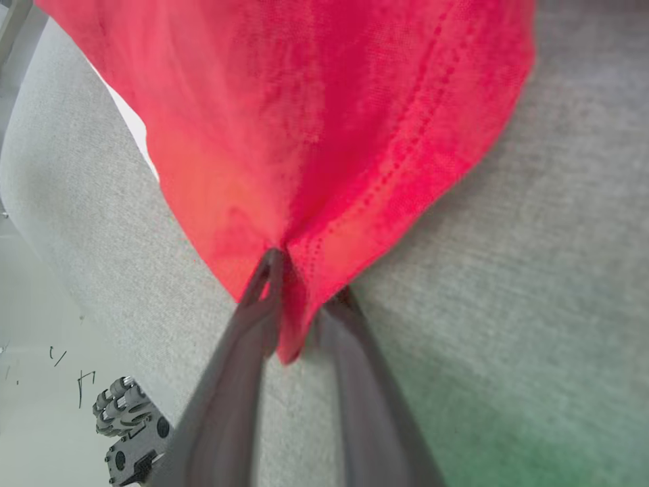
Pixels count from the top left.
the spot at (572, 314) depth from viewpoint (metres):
0.072
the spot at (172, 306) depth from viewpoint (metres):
0.131
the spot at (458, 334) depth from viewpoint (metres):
0.082
